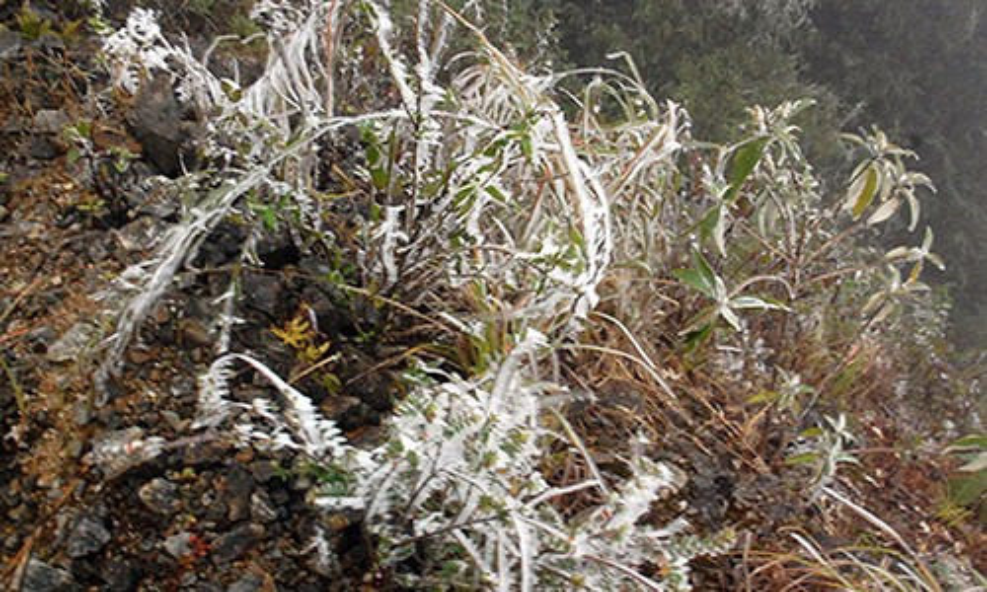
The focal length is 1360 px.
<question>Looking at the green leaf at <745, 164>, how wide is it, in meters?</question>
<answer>0.030 meters</answer>
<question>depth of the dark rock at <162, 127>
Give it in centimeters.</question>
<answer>174.3 centimeters</answer>
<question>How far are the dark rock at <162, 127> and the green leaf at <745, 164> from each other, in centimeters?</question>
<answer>75.8 centimeters</answer>
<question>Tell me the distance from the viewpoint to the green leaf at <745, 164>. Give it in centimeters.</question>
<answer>177.9 centimeters</answer>
